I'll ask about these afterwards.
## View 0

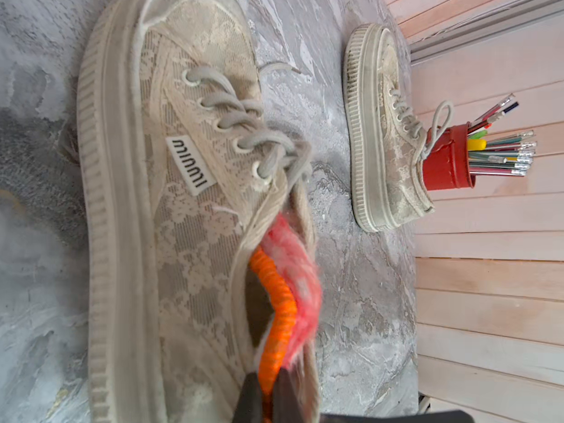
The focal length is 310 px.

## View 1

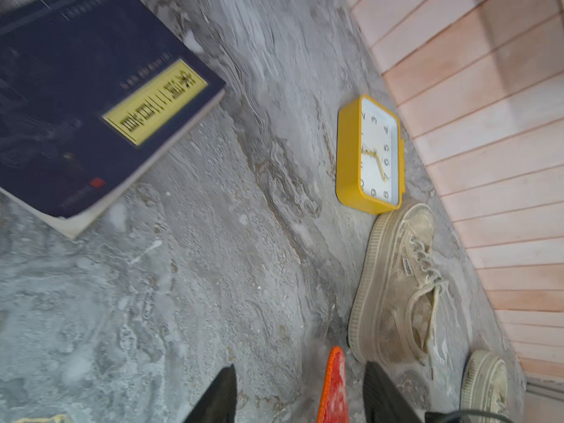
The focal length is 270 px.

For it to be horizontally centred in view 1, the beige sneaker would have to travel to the left.
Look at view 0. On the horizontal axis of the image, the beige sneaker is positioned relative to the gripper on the right.
